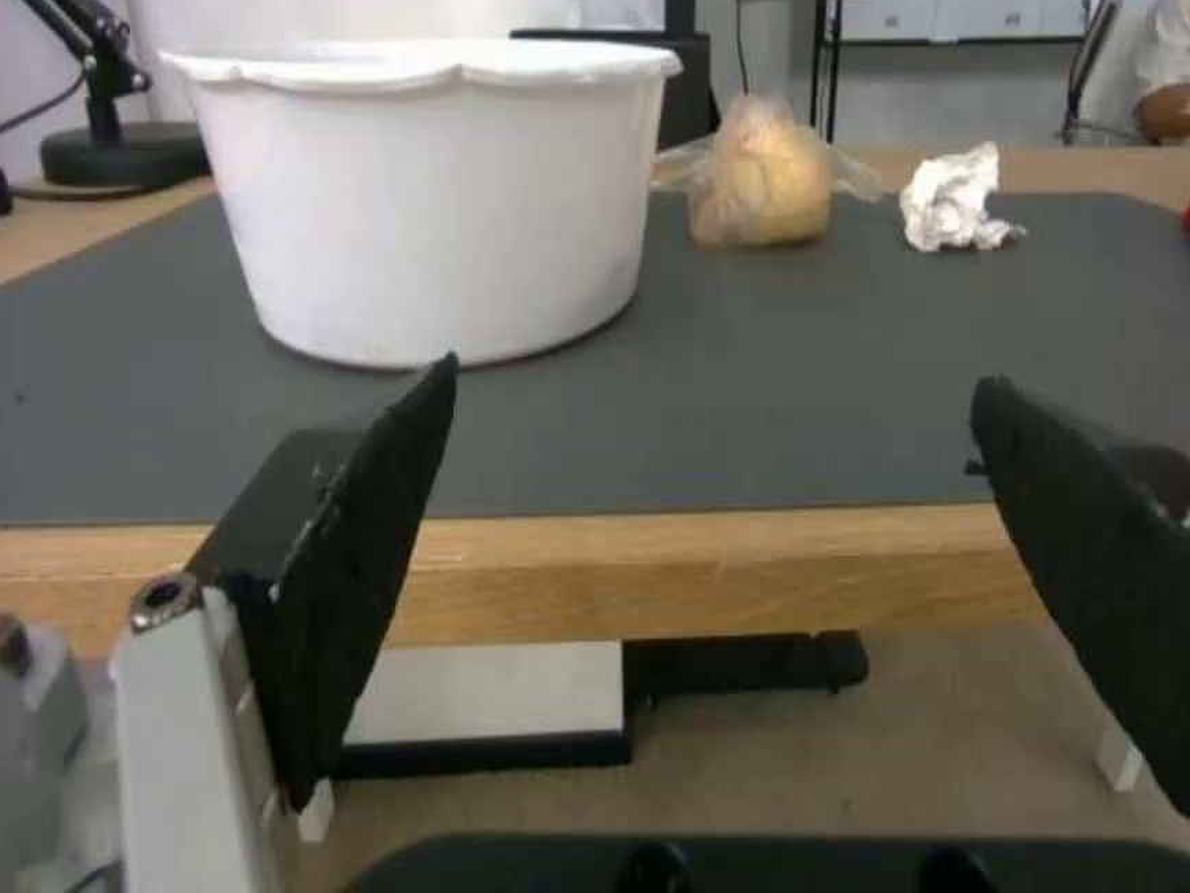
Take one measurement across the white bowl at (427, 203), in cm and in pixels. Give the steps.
Physical size: about 18.0 cm
Opposite edges: (225, 209), (645, 198)
Apparent size = sqrt((645 - 225)^2 + (209 - 198)^2) = 420 px
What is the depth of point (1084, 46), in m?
2.131
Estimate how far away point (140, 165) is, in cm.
57.6
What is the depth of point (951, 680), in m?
1.273
